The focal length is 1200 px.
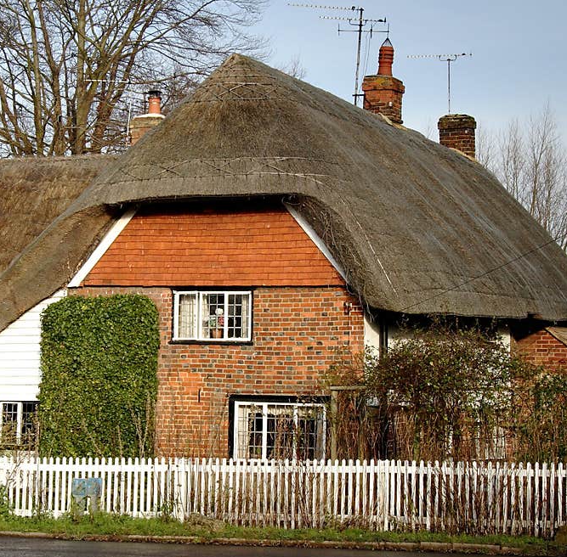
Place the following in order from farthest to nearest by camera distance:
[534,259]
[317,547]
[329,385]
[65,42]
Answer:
[65,42] → [534,259] → [329,385] → [317,547]

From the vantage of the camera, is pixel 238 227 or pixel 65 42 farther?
pixel 65 42

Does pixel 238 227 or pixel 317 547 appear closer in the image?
pixel 317 547

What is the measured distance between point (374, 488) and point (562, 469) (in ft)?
8.70

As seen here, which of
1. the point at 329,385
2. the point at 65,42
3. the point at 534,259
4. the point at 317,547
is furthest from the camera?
the point at 65,42

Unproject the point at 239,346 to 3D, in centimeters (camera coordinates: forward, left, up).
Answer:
(2031, 75, -116)

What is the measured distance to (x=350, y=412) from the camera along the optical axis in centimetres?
1854

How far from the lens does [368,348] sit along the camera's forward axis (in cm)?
1913

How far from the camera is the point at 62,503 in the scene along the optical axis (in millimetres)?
18317

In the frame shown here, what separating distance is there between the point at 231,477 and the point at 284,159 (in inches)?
219

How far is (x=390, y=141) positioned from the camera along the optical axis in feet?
87.1

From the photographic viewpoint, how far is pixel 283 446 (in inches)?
746

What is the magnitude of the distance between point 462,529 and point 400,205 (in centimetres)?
699

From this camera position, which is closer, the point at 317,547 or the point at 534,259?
the point at 317,547

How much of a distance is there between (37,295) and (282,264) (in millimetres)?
4558

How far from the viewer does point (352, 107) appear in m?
27.4

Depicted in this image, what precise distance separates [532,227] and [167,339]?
1318cm

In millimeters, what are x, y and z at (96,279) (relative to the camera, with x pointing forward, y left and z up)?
(21276, 3330, -23)

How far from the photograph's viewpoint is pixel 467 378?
689 inches

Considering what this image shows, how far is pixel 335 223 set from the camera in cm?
1919

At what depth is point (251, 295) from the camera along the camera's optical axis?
20.4 meters

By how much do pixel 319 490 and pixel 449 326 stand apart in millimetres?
3873

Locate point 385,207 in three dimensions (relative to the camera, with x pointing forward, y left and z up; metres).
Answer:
(20.74, -1.76, 1.23)
